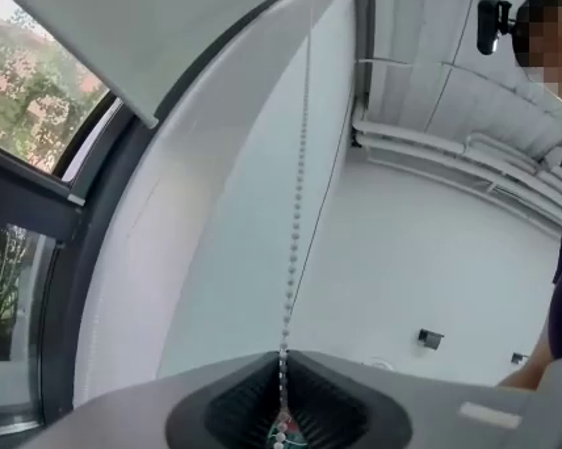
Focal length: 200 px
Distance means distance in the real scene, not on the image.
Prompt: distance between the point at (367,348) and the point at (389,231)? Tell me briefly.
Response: Close to 104 cm.

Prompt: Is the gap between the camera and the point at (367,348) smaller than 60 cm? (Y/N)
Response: N

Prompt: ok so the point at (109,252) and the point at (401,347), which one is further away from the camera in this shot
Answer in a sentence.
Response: The point at (401,347) is more distant.

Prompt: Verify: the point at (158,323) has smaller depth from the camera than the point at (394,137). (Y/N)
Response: Y

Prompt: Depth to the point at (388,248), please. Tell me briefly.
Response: Estimated at 163 cm.

